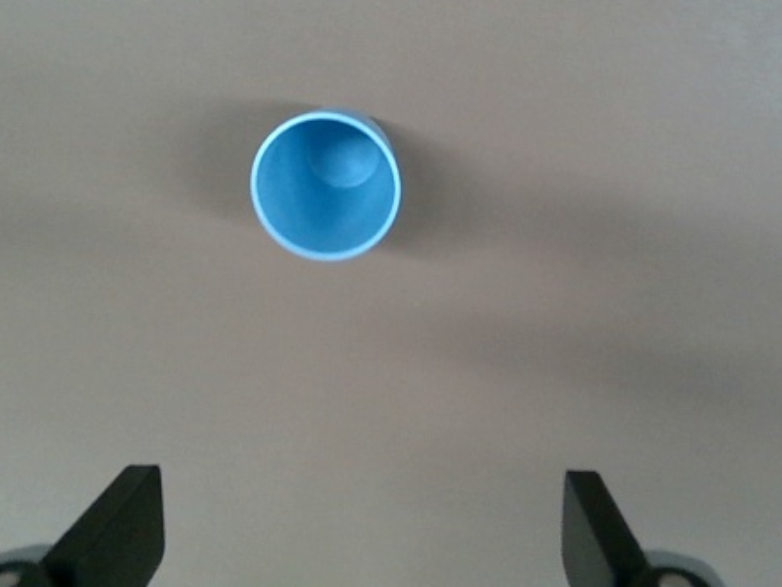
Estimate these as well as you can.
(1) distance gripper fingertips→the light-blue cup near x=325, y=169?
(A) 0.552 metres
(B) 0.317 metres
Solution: (B)
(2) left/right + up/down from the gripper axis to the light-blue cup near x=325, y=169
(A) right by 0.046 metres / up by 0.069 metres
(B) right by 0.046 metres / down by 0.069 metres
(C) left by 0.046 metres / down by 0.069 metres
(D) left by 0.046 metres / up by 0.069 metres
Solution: (D)
